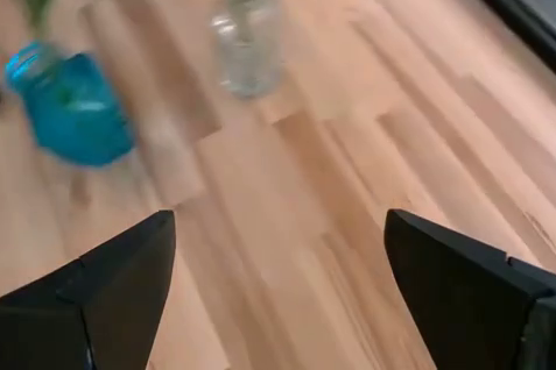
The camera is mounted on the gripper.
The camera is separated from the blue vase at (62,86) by 10.9 inches.
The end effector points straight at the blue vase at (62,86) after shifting 5.8 inches to the left and 0.4 inches up.
